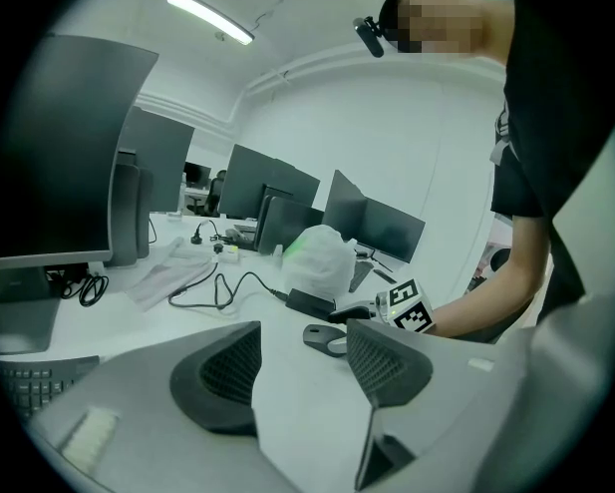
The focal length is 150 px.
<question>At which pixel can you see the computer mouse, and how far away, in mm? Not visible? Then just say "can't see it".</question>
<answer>326,338, 275mm</answer>
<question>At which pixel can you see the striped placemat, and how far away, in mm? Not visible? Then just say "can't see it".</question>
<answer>can't see it</answer>
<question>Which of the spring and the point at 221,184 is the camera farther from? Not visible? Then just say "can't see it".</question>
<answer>can't see it</answer>
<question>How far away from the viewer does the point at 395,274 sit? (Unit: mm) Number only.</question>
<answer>1048</answer>
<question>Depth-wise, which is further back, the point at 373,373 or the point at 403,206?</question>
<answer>point at 403,206</answer>
